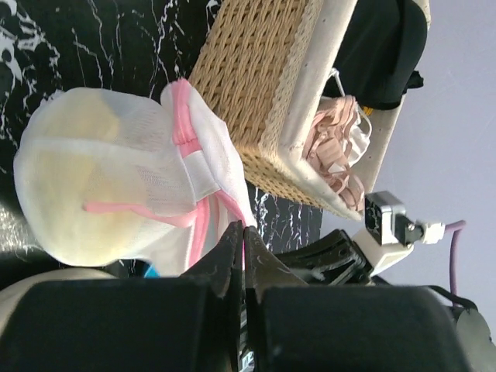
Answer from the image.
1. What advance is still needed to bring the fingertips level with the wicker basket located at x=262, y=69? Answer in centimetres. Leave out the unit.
21.0
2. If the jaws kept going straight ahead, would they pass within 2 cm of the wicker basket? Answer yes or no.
No
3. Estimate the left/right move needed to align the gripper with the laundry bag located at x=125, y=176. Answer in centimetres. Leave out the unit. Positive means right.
-7.8
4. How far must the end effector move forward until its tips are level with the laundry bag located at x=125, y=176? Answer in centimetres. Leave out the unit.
4.9
